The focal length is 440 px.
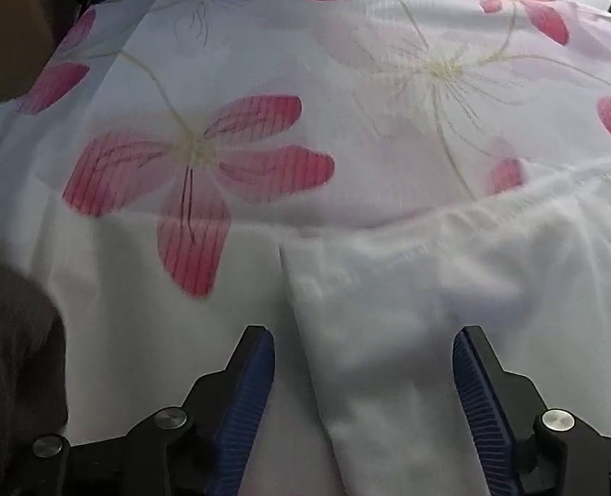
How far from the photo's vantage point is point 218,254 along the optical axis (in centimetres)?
14.6

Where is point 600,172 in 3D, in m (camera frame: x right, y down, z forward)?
(0.126, -0.032, 0.156)

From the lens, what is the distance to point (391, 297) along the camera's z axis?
0.418ft

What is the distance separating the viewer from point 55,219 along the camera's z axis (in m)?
0.139

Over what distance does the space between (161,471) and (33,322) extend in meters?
0.058

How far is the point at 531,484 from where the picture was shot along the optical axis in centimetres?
6.3

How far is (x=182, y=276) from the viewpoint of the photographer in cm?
14.1

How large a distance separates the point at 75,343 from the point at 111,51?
0.134m

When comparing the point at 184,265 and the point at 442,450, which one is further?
the point at 184,265

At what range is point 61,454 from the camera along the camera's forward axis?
7.0 cm

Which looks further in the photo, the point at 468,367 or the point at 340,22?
the point at 340,22

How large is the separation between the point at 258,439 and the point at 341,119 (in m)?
0.130

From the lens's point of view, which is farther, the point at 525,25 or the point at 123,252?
the point at 525,25

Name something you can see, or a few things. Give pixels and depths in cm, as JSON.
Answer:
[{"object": "smooth floral sheet", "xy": [241, 153], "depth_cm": 17.0}]

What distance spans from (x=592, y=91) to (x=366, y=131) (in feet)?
0.469

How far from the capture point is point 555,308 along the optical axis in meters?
0.125

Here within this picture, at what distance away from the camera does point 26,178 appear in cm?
14.0

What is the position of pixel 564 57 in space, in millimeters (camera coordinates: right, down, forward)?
(155, -115, 214)
